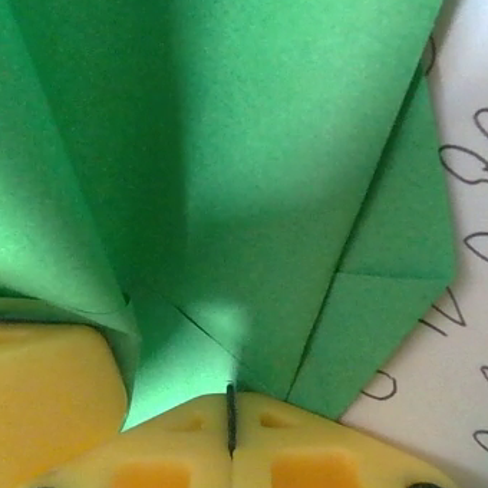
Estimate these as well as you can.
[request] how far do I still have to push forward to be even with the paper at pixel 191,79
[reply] About 0.6 cm
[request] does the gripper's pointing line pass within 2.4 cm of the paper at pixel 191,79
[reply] No
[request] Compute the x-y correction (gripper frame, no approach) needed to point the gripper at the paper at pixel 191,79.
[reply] Left: 0.6 cm, up: 5.5 cm
